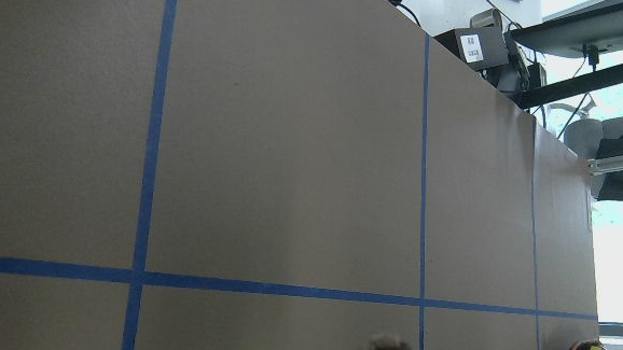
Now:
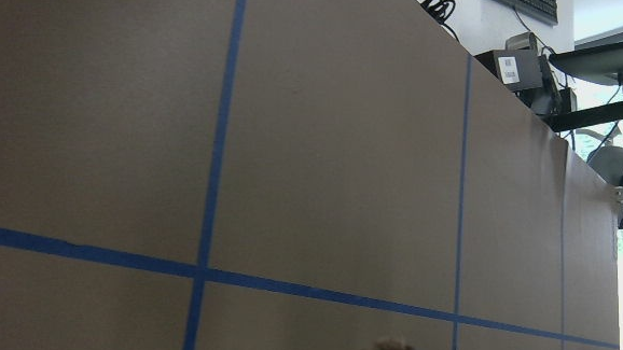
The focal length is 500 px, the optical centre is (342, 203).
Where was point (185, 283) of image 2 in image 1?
[120, 289]
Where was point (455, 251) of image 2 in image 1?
[419, 235]
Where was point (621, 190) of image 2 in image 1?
[593, 162]
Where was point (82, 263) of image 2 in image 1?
[4, 275]
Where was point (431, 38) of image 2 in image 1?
[386, 21]
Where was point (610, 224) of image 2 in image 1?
[584, 197]
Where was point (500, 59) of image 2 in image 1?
[462, 38]
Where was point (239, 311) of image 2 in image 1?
[185, 313]
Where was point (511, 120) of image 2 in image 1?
[474, 99]
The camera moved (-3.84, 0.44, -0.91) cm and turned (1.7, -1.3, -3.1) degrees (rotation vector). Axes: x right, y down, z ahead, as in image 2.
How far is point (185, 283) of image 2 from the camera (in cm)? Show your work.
In image 1: (120, 289)
Lens distortion: small
With the camera's turn undone = (120, 289) rotated by (-1.7, 1.3, 3.1) degrees = (128, 292)
Parallax in x = 128 − 185 = -57 px
Pixels from centre = 128 − 342 = -214 px
Depth = (focal length × move right − pixels from centre × move ahead) ÷ parallax = (500 × (-3.84) − (-214) × (-0.91)) ÷ (-57) = (-1920 − 194.74) ÷ (-57) = -2114.74 ÷ (-57) = 37.1 cm
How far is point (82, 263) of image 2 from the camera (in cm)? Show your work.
In image 1: (4, 275)
Lens distortion: small
With the camera's turn undone = (4, 275) rotated by (-1.7, 1.3, 3.1) degrees = (15, 271)
Parallax in x = 15 − 82 = -67 px
Pixels from centre = 15 − 342 = -327 px
Depth = (focal length × move right − pixels from centre × move ahead) ÷ parallax = (500 × (-3.84) − (-327) × (-0.91)) ÷ (-67) = (-1920 − 297.57) ÷ (-67) = -2217.57 ÷ (-67) = 33.1 cm
